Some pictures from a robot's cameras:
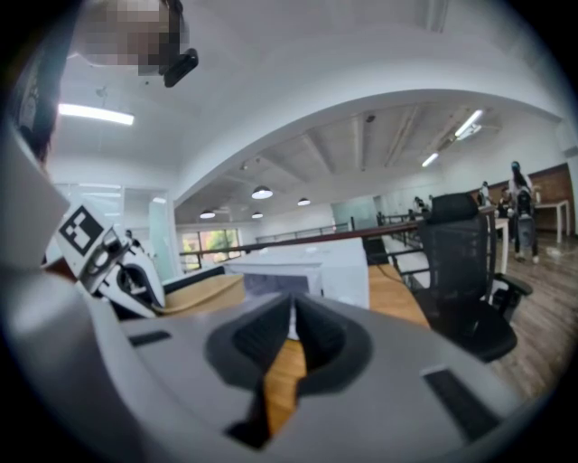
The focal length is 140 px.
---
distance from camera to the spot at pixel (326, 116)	1.1 m
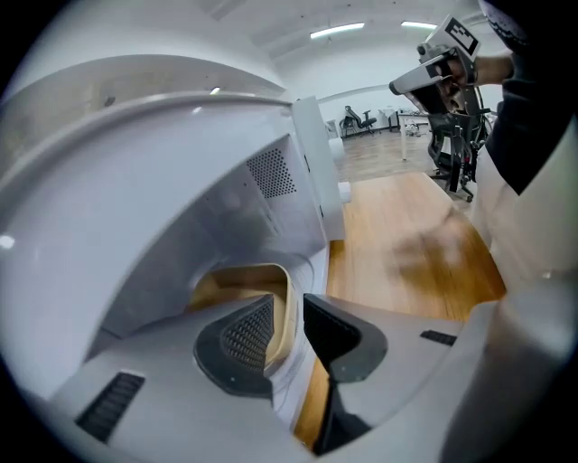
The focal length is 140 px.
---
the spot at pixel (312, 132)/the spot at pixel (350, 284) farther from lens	the spot at pixel (350, 284)
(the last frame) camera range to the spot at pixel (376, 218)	0.3 m
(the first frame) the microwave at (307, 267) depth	0.3 m
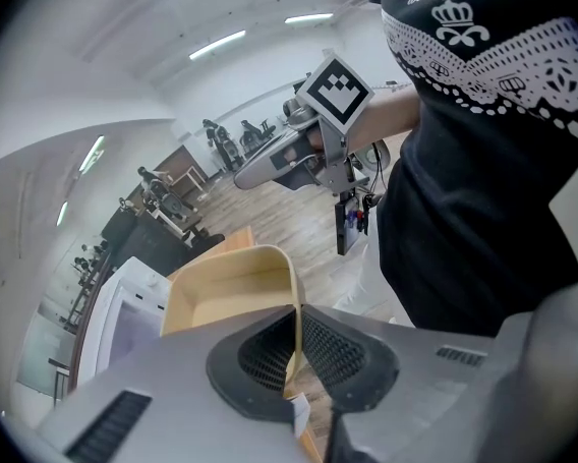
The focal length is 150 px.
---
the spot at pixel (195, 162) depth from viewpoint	4.0 m
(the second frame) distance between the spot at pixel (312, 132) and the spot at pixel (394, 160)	2.6 m
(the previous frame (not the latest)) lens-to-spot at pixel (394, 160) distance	1.8 m
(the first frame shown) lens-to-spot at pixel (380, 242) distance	5.0 m
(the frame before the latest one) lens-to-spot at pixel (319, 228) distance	0.2 m
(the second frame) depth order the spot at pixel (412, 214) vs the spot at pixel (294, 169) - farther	the spot at pixel (412, 214)
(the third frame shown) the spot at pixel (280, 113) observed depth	4.0 m
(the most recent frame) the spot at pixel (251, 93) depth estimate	3.4 m
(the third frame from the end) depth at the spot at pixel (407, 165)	4.5 m
